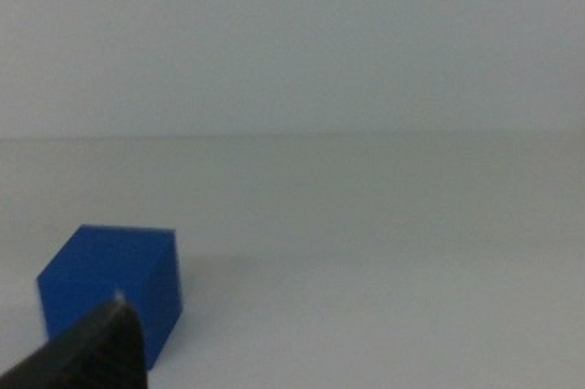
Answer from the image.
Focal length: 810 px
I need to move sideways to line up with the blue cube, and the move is 12.4 cm to the left.
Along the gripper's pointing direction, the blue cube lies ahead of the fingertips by 26.0 cm.
